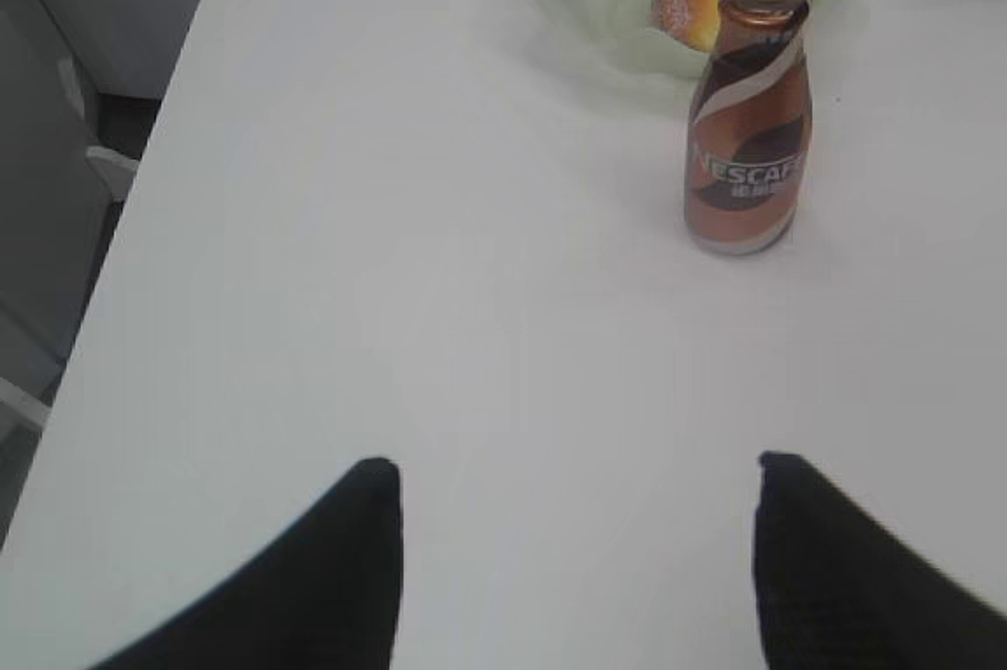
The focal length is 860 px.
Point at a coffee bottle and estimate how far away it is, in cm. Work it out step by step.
Pixel: (749, 109)
Edges: (702, 78), (807, 88)
Apparent size = √((807 − 702)² + (88 − 78)²) = 105 px
Real size ≈ 4.5 cm
Depth = focal length × real size / apparent size = 860 × 4.5 / 105 = 36.9 cm
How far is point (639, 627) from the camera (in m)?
0.34
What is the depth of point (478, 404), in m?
0.40
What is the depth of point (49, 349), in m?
1.29
